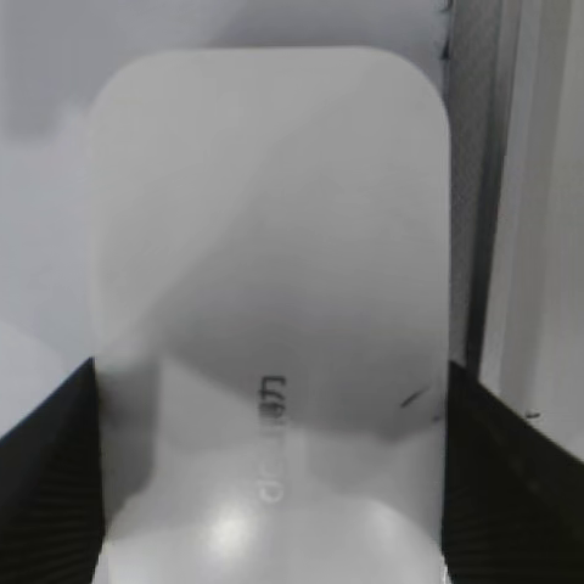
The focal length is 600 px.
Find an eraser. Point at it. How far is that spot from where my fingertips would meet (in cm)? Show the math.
Where the fingertips would meet: at (270, 395), depth ≈ 12.1 cm
Eraser: at (267, 242), depth ≈ 10.0 cm
Forward = object depth - fingertip depth = 10.0 - 12.1 = -2.1 cm
Right of the fingertips ≈ 0.0 cm
Down from the fingertips ≈ -3.0 cm
Straight-line distance = √(forward² + right² + down²) = √((-2.1)² + 0.0² + (-3.0)²) = 3.7 cm
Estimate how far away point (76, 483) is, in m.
0.092
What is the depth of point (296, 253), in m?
0.100
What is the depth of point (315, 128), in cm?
9.8
